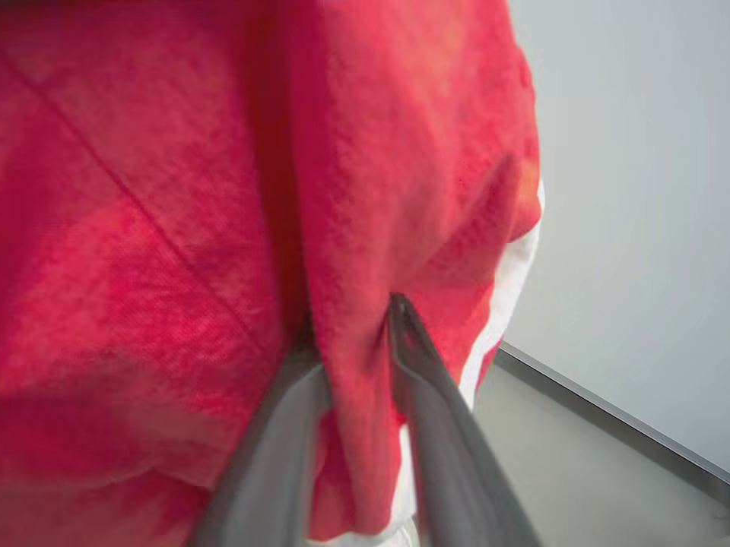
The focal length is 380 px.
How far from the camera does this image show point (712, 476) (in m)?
0.550

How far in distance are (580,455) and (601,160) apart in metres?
0.473

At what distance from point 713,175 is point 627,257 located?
0.127 m

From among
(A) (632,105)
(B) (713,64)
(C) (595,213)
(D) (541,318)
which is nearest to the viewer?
(B) (713,64)

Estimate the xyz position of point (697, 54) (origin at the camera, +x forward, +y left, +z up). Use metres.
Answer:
(0.372, -0.337, 0.222)

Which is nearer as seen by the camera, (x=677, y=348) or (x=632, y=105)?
(x=632, y=105)

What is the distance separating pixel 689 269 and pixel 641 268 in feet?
0.160

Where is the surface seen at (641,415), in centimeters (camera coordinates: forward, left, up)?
(57.4, -42.2, -21.7)

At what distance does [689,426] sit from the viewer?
21.22 inches

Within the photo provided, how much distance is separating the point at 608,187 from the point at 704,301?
0.602ft

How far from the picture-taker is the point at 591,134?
1.496 ft

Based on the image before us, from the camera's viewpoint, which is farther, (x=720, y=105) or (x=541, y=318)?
(x=541, y=318)

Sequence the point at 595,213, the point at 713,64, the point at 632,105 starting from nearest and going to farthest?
the point at 713,64 → the point at 632,105 → the point at 595,213

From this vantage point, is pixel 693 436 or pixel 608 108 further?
pixel 693 436

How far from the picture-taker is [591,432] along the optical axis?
66.1 centimetres

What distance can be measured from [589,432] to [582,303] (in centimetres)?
27.1

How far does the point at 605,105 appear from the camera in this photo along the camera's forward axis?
1.428 ft

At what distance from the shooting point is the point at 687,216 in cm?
43.8

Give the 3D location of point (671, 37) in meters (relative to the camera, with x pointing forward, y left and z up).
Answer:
(0.377, -0.314, 0.242)

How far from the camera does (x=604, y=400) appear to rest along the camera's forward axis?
0.597 m

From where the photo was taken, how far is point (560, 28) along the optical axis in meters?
0.423

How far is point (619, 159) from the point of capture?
17.79 inches

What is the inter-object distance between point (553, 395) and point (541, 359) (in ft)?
0.245
